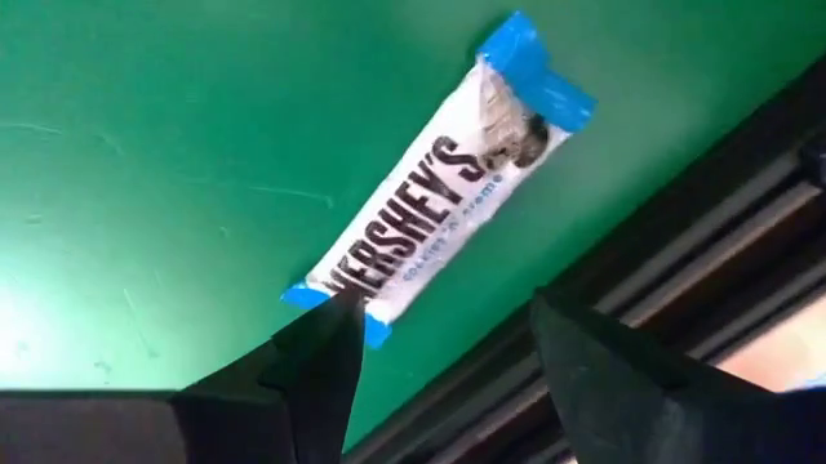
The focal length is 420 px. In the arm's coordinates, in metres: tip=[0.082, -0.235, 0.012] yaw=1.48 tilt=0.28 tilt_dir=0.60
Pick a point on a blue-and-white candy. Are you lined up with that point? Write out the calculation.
Blue-and-white candy: at (433, 193)
Where the gripper would land: (439, 269)
Gap right in the image: about -0.002 m
Gap up in the image: about 0.025 m
Image right, in the arm's axes = (cos(yaw), sin(yaw)) = (cos(1.48), sin(1.48)) = (0.091, 0.996)
Image up, in the arm's axes = (-sin(yaw), cos(yaw)) = (-0.996, 0.091)
Move = gap right * image right + gap up * image up = -0.002 * (0.091, 0.996) + 0.025 * (-0.996, 0.091) = (-0.025, 0.000) m
Target = tip + move = (0.082, -0.235) + (-0.025, 0.000) = (0.057, -0.235) m
Distance to move = sqrt((-0.025)^2 + 0.000^2) = 0.025 m
Lined up (within 0.02 m)? 0.025 >= 0.02, so no
